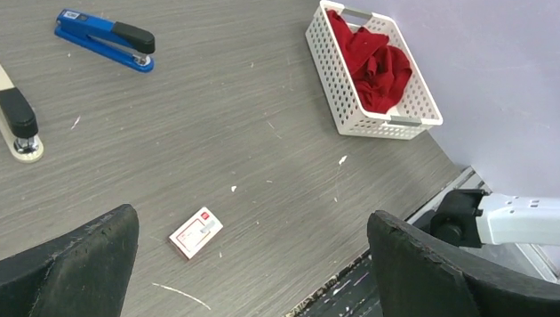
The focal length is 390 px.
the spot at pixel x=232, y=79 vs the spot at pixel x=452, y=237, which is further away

spot at pixel x=232, y=79

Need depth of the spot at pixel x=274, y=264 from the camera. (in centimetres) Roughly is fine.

55

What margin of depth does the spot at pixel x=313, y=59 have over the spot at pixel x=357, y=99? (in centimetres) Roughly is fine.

14

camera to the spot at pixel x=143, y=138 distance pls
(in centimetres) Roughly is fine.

55

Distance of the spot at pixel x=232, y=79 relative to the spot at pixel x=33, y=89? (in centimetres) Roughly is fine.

32

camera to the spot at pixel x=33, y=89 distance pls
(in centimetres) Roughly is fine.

51

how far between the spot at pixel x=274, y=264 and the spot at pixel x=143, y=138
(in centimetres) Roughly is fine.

26

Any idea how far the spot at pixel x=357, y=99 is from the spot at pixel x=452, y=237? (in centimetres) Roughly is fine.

27

